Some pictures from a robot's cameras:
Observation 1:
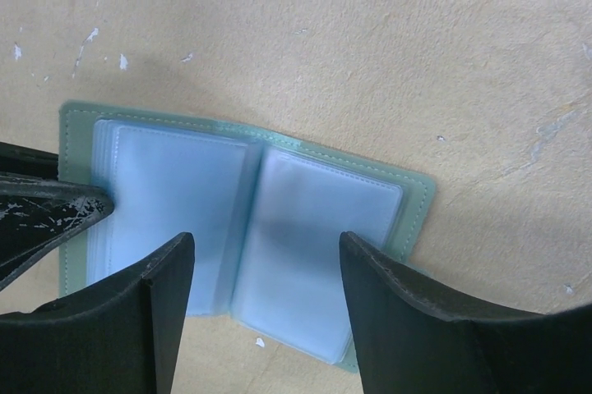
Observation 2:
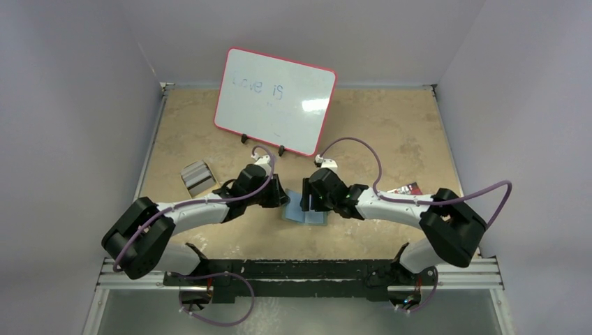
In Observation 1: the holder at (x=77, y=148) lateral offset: left: 76 mm
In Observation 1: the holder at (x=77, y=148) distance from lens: 142 mm
